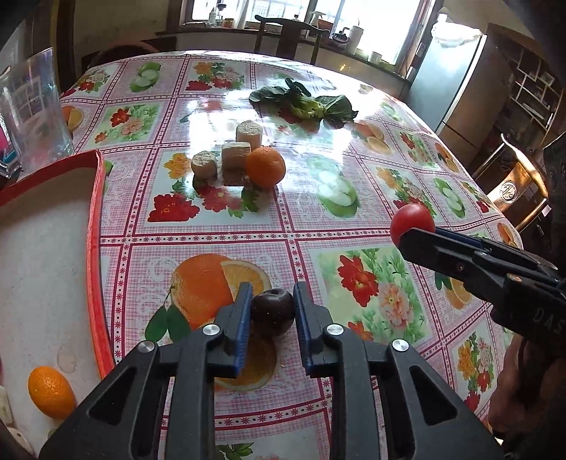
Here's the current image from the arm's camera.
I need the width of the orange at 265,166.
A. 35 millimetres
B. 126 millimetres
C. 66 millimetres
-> A
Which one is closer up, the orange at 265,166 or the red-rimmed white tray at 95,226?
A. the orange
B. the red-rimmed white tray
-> B
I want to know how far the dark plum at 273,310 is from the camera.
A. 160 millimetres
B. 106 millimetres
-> B
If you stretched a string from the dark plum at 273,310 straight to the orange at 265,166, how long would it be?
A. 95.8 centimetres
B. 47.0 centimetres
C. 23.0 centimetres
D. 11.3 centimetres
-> D
